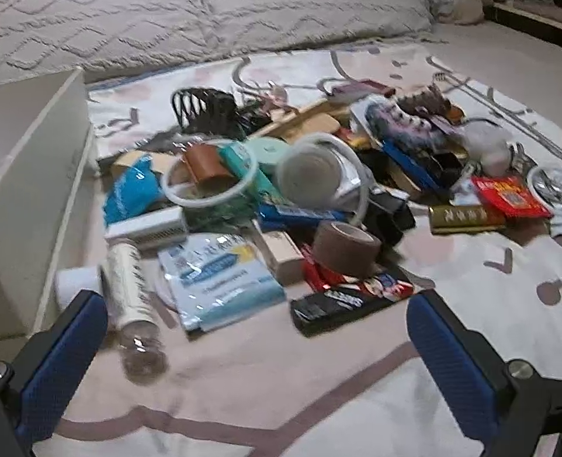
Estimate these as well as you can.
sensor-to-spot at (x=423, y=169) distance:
30.1 centimetres
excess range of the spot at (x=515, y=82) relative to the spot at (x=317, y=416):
40.3 centimetres
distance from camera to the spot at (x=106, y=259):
25.6 centimetres
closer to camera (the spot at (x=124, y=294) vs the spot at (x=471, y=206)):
the spot at (x=124, y=294)
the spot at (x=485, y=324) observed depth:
19.7 centimetres
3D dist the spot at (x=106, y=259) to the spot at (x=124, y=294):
6.8 centimetres
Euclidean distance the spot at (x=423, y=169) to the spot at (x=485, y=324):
15.4 centimetres
